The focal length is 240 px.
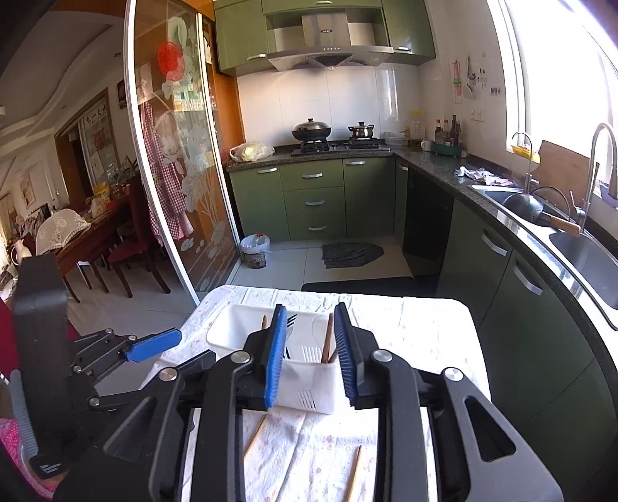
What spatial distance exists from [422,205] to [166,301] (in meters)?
1.92

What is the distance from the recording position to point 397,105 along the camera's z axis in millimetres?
1814

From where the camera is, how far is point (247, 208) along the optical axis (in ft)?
6.19

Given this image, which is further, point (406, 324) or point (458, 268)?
point (458, 268)

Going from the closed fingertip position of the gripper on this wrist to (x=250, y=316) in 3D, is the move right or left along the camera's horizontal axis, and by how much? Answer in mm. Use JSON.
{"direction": "left", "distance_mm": 68}

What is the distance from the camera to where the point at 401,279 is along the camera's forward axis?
1579mm

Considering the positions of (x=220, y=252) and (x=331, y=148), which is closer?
(x=220, y=252)

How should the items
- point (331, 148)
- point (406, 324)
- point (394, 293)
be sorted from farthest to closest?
1. point (331, 148)
2. point (394, 293)
3. point (406, 324)

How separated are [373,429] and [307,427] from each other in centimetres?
9.0

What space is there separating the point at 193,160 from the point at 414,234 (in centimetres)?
146.4

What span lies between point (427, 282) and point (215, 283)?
1334mm

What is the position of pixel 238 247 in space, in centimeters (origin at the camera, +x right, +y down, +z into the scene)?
(-58.4, -6.2, 195.8)

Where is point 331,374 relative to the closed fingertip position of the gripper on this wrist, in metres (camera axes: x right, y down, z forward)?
(0.022, 0.075, 0.073)

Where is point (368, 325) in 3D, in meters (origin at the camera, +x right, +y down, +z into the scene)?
(0.113, 0.130, 0.416)

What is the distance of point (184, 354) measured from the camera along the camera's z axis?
1.278 ft

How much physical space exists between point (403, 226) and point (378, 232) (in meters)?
0.35

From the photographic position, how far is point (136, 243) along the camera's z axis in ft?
5.12

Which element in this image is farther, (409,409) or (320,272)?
(320,272)

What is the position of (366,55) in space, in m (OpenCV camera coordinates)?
(0.464, -1.553, 1.326)

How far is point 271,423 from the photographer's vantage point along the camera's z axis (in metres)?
0.27

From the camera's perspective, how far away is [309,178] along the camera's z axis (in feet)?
5.68

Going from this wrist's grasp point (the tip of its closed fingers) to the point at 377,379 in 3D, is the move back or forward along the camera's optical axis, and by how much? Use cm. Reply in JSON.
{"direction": "back", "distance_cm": 6.0}

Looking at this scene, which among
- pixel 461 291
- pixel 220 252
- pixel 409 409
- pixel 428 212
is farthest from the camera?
pixel 220 252

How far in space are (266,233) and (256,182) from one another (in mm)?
458

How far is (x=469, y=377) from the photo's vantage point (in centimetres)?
27.8

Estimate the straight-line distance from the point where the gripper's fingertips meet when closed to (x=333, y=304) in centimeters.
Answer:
35.5

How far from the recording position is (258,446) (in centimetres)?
24.3
